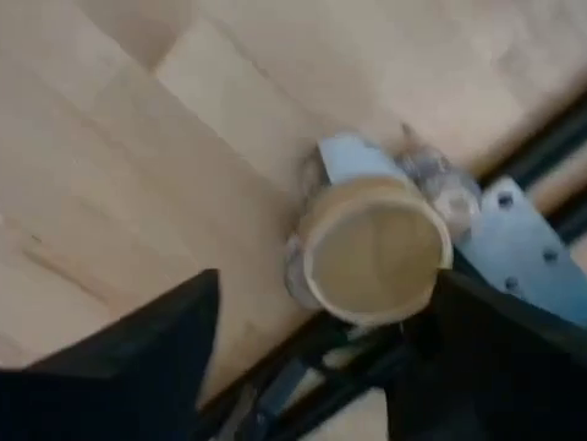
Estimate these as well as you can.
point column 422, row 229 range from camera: 14.9 centimeters.
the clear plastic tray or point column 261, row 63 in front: Not in this picture.
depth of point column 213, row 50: 22.5 centimeters.
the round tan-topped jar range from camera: 15.2 centimeters.
